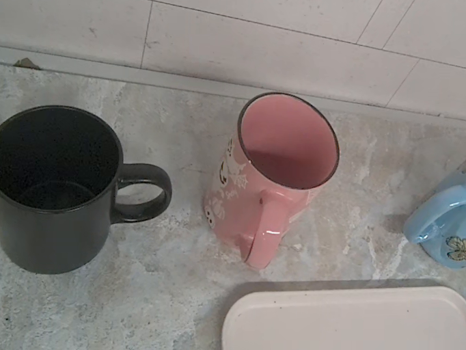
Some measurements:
For the pink mug at pixel 280,160, the width is 7.2 cm.
The true length of the pink mug at pixel 280,160, not its pixel size, is 13.1 cm.
The black mug at pixel 57,171 is at a depth of 36.5 cm.
